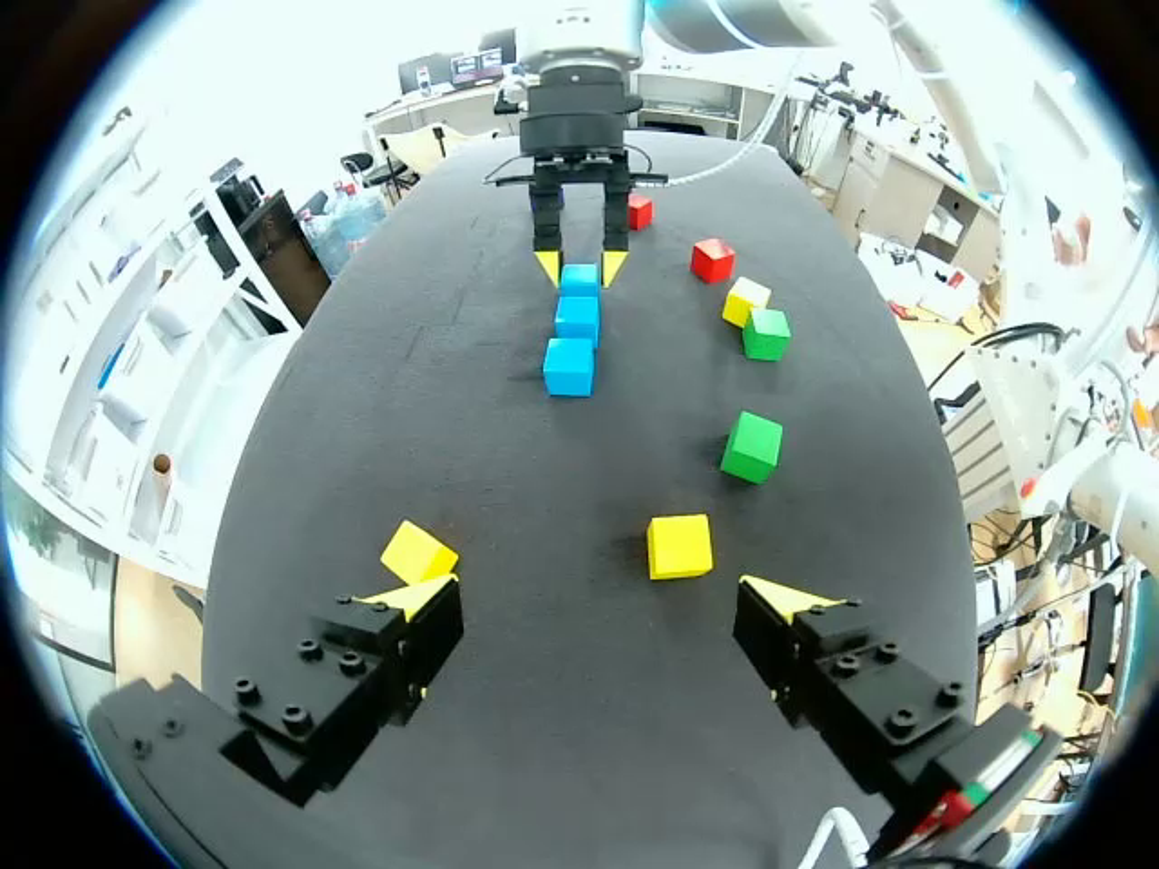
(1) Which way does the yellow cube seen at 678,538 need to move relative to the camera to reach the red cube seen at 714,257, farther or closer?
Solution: farther
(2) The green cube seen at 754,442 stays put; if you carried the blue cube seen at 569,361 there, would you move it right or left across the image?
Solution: right
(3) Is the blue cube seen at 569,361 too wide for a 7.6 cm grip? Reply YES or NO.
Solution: NO
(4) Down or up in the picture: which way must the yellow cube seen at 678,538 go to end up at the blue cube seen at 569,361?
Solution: up
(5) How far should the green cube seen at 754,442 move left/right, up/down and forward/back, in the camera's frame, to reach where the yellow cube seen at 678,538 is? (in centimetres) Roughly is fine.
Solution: 5 cm to the left; 5 cm down; 2 cm back
